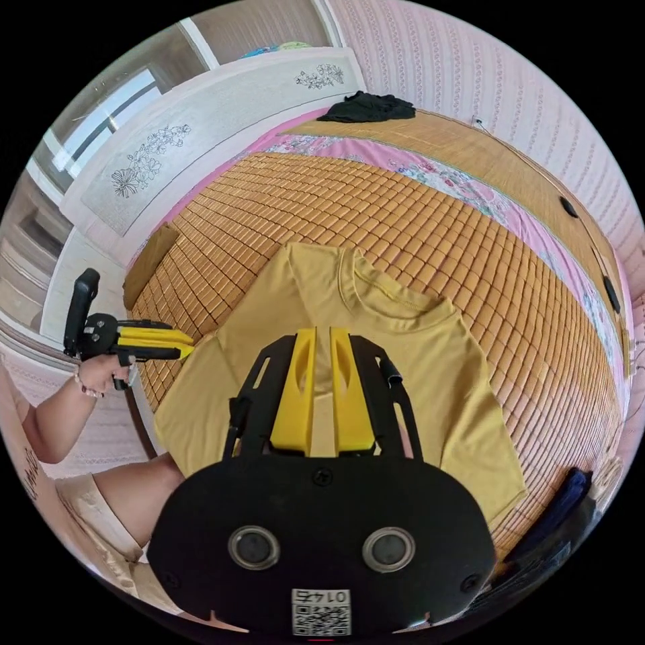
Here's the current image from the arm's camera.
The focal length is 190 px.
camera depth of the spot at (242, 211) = 421 millimetres
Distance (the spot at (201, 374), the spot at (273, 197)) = 452 millimetres
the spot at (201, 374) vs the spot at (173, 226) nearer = the spot at (201, 374)
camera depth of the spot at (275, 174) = 465 millimetres
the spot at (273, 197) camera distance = 414 millimetres
